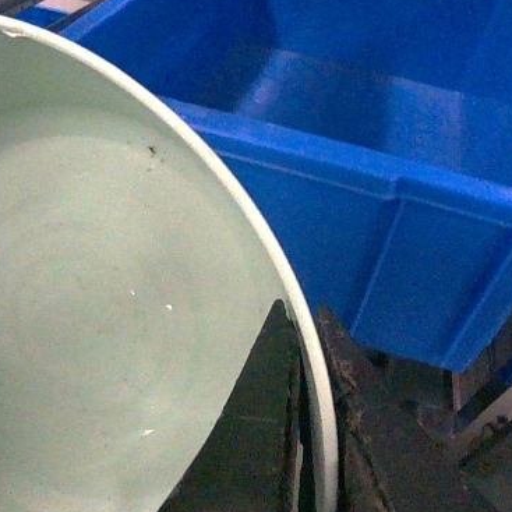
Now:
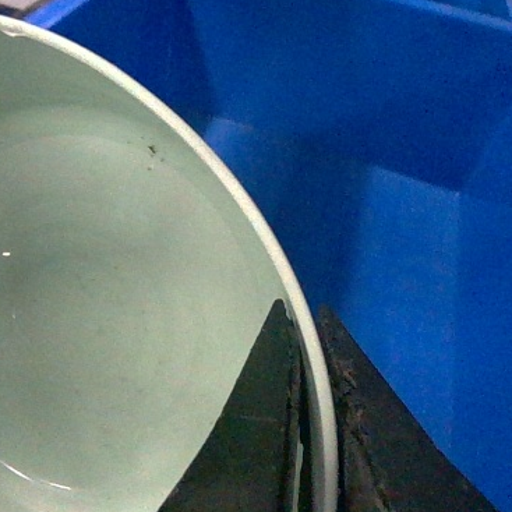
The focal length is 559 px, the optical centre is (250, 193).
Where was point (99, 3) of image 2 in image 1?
out of view
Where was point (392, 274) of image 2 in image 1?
[414, 134]
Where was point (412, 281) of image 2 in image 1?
[428, 138]
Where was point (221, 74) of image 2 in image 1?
[280, 15]
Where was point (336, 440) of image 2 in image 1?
on the gripper
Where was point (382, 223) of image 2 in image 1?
[404, 108]
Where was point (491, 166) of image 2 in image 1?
[478, 60]
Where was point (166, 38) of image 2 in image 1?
out of view
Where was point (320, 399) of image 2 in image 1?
on the gripper
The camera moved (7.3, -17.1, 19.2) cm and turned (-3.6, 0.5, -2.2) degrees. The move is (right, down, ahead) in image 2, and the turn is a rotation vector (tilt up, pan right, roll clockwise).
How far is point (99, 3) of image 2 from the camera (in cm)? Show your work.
Same point in image 1: out of view, so can't triangulate
Depth by eye ≈ 38.5 cm
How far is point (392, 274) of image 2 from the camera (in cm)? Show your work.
Same point in image 1: (414, 134)
Lens distortion: small
Without the rotation = (414, 134) rotated by (3.6, -0.5, 2.2) degrees = (413, 105)
Disparity in y = 105 − 274 = -169 px
Pixels from centre = 105 − 193 = -88 px
Depth = (focal length × move down − pixels from centre × move ahead) ÷ disparity = (559 × (-17.1) − (-88) × 19.2) ÷ (-169) = (-9558.9 − (-1689.6)) ÷ (-169) = -7869.3 ÷ (-169) = 46.6 cm
